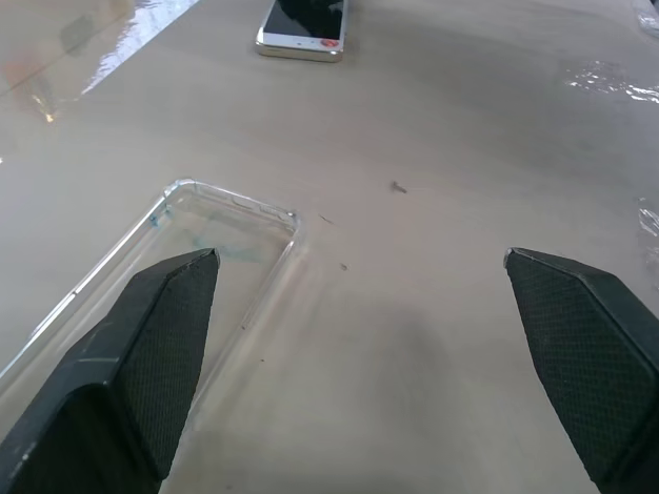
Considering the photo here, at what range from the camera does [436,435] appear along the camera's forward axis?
108 millimetres

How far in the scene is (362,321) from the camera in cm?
13.3

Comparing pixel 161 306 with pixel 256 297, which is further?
pixel 256 297

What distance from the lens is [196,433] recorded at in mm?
108

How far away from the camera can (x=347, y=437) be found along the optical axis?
0.358 ft

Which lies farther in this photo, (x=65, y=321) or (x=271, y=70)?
(x=271, y=70)

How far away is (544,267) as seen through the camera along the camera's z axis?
8.4 cm

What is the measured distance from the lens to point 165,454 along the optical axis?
68mm

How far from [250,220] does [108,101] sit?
107 millimetres

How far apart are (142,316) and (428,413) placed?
82 mm

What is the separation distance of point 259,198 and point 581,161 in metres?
0.150

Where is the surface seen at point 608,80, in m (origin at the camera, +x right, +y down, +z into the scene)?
(0.170, -0.102, 0.251)

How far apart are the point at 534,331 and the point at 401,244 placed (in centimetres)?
6.9

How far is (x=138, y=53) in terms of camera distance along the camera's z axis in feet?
0.745

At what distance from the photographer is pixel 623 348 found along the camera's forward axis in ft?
0.203

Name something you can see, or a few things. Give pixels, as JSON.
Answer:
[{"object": "clear plastic phone case", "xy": [227, 230]}]

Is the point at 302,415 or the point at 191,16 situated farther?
the point at 191,16

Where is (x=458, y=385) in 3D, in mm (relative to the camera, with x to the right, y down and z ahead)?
(36, 39, 117)
